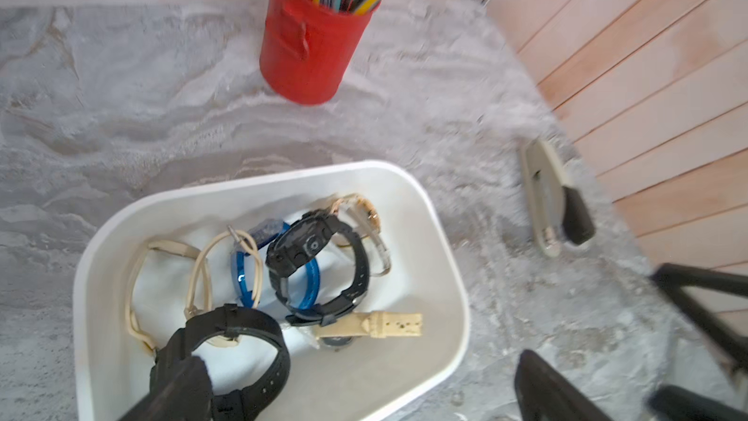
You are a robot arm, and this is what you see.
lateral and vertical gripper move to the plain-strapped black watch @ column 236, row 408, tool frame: 3.2 in left; 5.0 in down.
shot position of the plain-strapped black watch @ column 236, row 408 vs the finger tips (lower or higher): Lower.
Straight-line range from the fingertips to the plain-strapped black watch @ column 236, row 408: 6.4 in.
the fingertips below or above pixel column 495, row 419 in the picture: Above.
